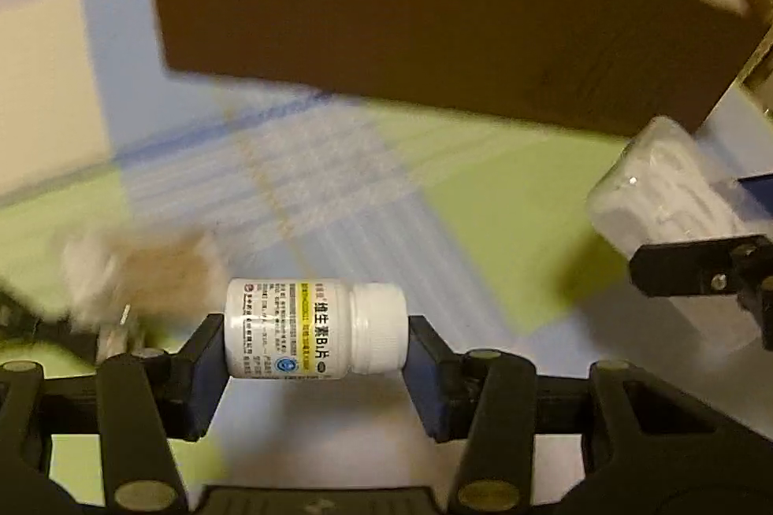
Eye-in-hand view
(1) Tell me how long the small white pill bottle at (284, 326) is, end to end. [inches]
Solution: 1.8 inches
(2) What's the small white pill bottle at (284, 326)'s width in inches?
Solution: 1.0 inches
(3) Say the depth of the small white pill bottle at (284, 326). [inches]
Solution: 5.5 inches
